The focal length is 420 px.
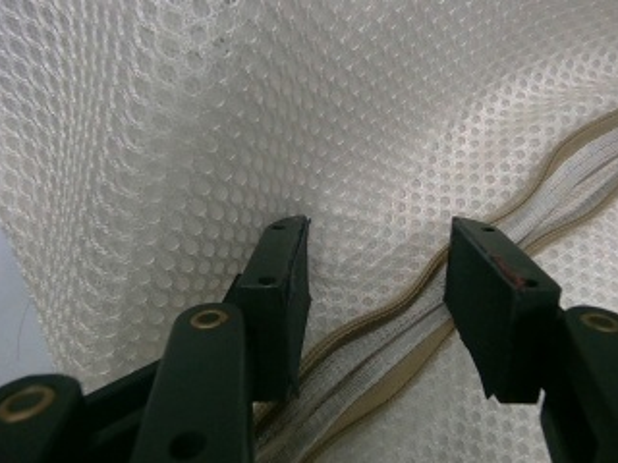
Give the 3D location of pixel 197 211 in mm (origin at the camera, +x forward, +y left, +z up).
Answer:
(81, 21, 4)

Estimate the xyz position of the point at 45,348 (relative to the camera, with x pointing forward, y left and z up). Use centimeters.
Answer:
(11.6, 7.0, -3.1)

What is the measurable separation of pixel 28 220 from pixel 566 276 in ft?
0.411

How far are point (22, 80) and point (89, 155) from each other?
22 millimetres

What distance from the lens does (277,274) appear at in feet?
0.240

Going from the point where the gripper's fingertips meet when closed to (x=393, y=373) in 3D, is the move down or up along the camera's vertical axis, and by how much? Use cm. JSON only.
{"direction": "down", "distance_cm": 2.4}

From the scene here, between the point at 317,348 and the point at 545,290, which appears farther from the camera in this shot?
the point at 317,348

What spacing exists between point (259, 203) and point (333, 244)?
0.068ft

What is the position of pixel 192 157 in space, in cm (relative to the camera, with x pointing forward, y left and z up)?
(8.8, 2.4, 1.5)

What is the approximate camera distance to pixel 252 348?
2.81 inches

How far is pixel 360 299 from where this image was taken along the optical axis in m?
0.096

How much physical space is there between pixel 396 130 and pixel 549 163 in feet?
0.136

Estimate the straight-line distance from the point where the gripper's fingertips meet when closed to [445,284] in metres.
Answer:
0.022

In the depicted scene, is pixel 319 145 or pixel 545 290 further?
pixel 319 145

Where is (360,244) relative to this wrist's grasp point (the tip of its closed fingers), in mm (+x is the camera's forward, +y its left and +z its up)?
(-14, 5, 5)

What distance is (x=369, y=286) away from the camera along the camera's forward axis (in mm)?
97

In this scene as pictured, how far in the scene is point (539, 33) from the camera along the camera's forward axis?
11.6 centimetres

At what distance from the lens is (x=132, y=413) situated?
6.4 cm

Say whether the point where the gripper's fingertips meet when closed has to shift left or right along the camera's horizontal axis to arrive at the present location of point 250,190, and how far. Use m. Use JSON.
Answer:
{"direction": "left", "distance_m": 0.029}

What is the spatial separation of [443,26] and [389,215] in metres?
0.053

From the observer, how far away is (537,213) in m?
0.099

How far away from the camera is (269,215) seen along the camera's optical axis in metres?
0.092

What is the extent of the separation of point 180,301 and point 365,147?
0.173ft

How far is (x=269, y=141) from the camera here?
0.091 meters
